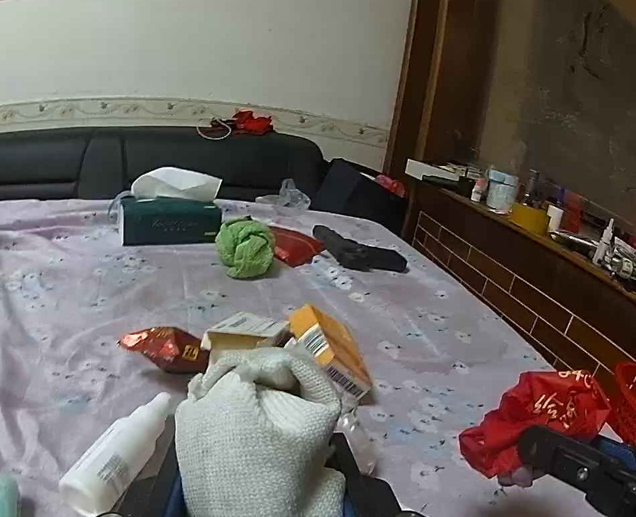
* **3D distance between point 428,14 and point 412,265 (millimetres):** 1418
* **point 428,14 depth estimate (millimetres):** 1513
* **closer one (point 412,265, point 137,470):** point 137,470
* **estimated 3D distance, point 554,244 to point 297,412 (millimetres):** 946
